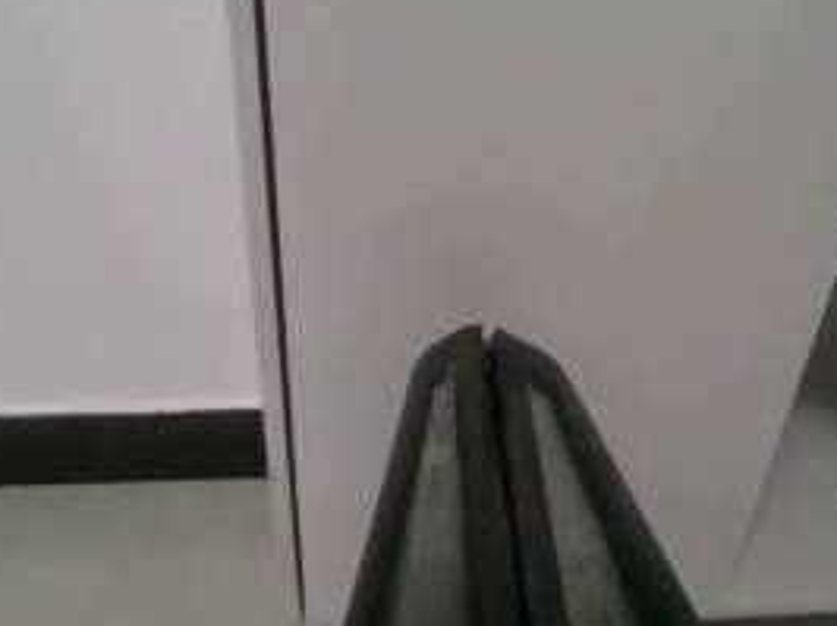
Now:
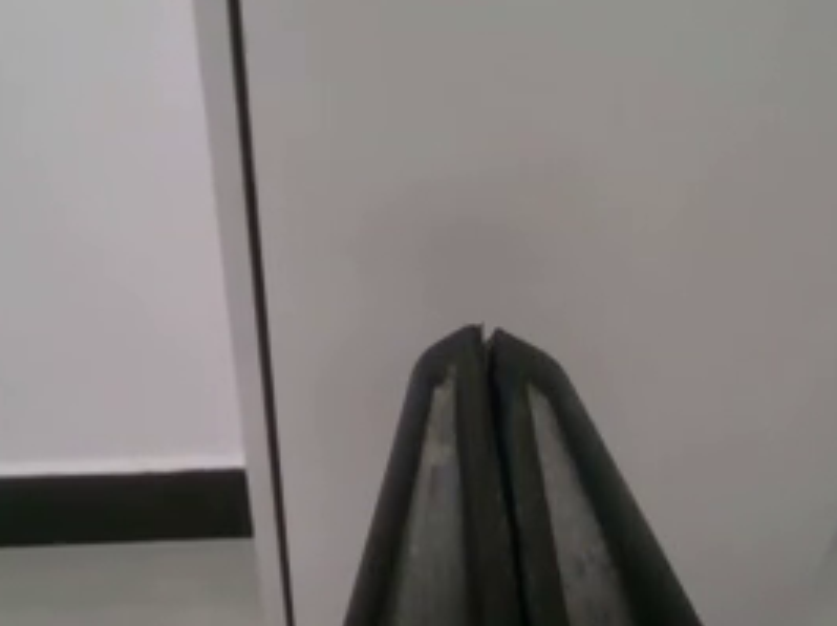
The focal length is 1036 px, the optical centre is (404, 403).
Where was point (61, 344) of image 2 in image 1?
[82, 286]
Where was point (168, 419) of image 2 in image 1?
[179, 360]
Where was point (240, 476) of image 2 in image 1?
[257, 419]
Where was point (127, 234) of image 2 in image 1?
[145, 180]
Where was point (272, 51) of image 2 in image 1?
out of view
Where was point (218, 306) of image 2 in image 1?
[228, 250]
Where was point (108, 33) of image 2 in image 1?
out of view
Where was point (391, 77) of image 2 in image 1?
out of view
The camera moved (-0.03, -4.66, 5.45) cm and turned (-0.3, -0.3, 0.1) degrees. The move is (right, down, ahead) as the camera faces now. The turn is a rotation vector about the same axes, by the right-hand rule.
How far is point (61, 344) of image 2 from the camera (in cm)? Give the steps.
Match in image 1: (82, 286)
Lens distortion: small
Corrected for the turn = (82, 286) rotated by (0.3, 0.3, -0.1) degrees = (88, 281)
Parallax in y = 281 − 344 = -63 px
Pixels from centre = 281 − 403 = -122 px
Depth = (focal length × move down − pixels from centre × move ahead) ÷ parallax = (1036 × (-4.66) − (-122) × 5.45) ÷ (-63) = (-4827.76 − (-664.9)) ÷ (-63) = -4162.86 ÷ (-63) = 66.1 cm
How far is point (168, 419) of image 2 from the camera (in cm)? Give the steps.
Match in image 1: (179, 360)
Lens distortion: small
Corrected for the turn = (179, 360) rotated by (0.3, 0.3, -0.1) degrees = (185, 355)
Parallax in y = 355 − 419 = -64 px
Pixels from centre = 355 − 403 = -48 px
Depth = (focal length × move down − pixels from centre × move ahead) ÷ parallax = (1036 × (-4.66) − (-48) × 5.45) ÷ (-64) = (-4827.76 − (-261.6)) ÷ (-64) = -4566.16 ÷ (-64) = 71.3 cm
